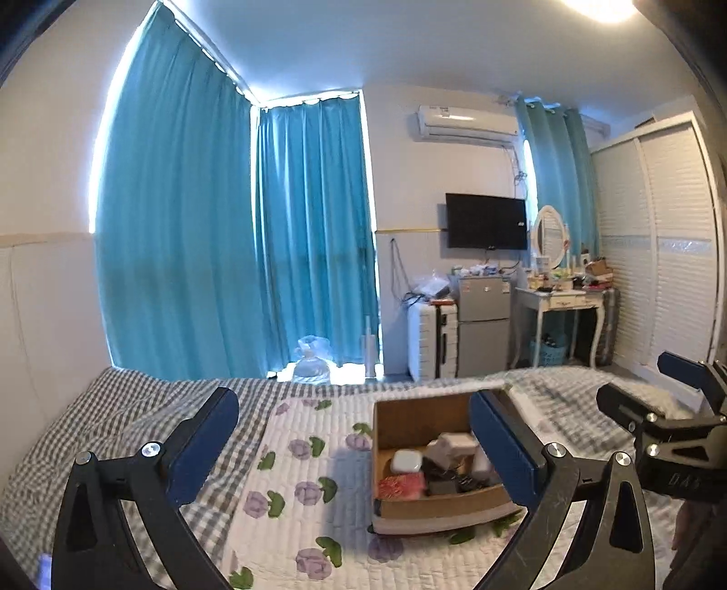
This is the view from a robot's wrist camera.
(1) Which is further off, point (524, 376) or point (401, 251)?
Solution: point (401, 251)
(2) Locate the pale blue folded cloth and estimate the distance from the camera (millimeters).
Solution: Not visible.
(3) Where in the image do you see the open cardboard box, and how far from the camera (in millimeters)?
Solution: (418, 418), 421 mm
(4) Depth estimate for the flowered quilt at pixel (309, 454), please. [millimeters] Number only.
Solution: 420
